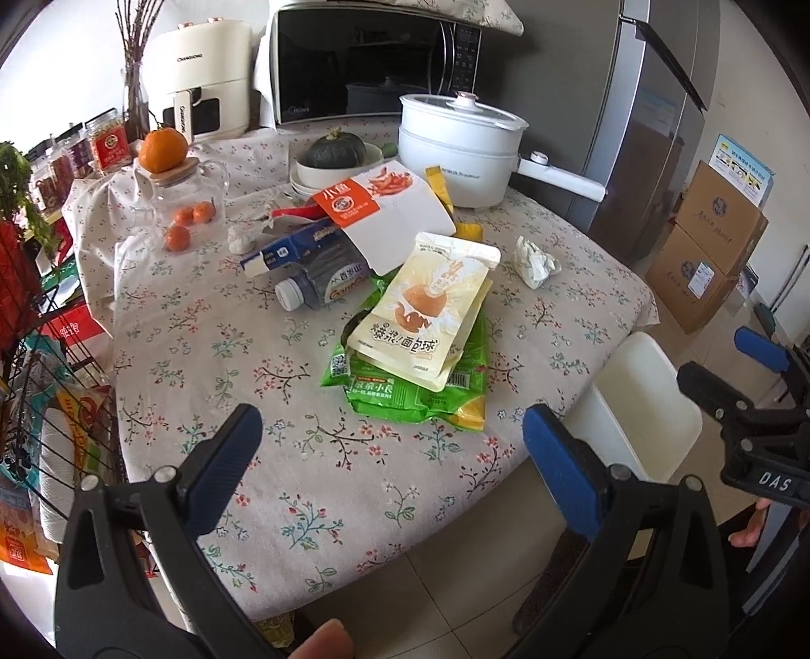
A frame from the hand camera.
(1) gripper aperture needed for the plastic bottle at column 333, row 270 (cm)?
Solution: 5.1 centimetres
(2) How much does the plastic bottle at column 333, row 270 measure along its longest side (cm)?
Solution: 10.0 centimetres
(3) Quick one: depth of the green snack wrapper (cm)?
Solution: 25.8 centimetres
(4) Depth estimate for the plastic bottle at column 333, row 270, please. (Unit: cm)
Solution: 31.2 centimetres
